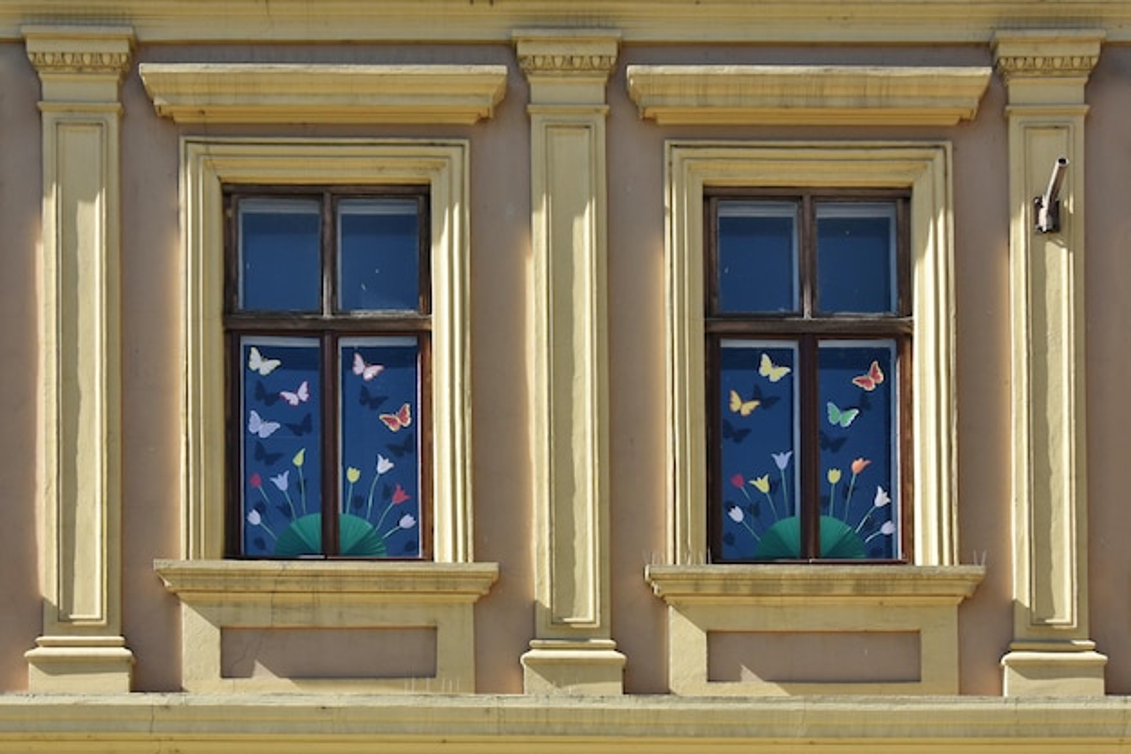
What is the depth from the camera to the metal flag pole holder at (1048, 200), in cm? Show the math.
Edges: (1058, 157), (1047, 233)
Real size parallel to the image plane: about 33.7 cm
Size in pixels = sqrt((1058 - 1047)^2 + (233 - 157)^2) = 77 px
Focal length: about 2760 px
Distance = focal length * real size / size in pixels = 2760 * 33.7 / 77 = 1207.9 cm
